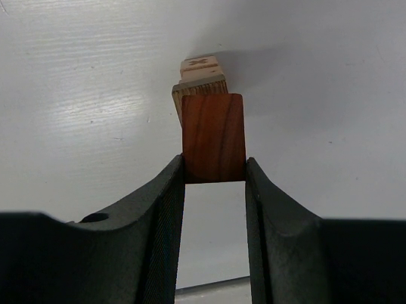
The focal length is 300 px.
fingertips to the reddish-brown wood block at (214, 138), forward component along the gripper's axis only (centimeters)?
0.9 centimeters.
